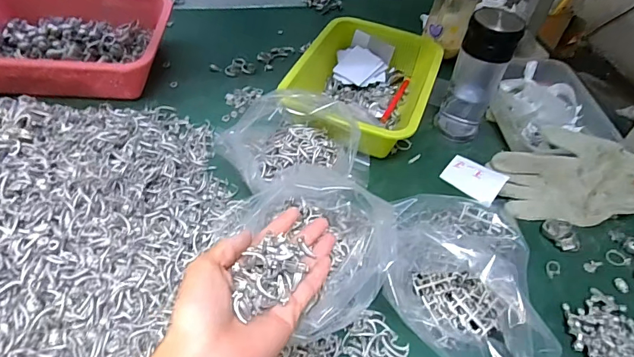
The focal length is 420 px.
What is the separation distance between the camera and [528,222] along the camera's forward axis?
0.528 m

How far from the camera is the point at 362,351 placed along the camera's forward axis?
40.7 centimetres

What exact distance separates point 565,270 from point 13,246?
58.4cm

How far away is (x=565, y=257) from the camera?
50.5cm

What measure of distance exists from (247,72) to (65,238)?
390 mm

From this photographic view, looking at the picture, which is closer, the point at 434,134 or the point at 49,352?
the point at 49,352

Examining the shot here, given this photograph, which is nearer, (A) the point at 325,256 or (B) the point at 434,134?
(A) the point at 325,256

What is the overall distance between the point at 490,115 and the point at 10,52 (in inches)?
28.60

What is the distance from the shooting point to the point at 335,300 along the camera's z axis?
39.0 centimetres

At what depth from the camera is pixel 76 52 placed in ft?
2.009

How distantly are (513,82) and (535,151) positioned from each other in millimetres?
168

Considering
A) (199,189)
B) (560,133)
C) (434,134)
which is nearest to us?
(199,189)

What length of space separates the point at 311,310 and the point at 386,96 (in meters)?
0.393

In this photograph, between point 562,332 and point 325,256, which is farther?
point 562,332

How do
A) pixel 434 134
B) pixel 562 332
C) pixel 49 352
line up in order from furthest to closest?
pixel 434 134 → pixel 562 332 → pixel 49 352

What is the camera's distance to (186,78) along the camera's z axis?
67.6cm

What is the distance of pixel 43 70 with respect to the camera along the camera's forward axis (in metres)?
0.579

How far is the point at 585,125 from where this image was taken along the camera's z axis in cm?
63.8

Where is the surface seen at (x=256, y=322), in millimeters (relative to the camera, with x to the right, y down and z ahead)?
(-38, 90, 268)

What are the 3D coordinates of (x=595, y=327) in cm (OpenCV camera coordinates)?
(27.8, 14.9, 42.9)

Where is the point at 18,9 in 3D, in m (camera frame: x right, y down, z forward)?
(-0.486, -0.275, 0.676)

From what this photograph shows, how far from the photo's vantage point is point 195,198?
497 mm

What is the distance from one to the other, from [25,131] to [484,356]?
535mm
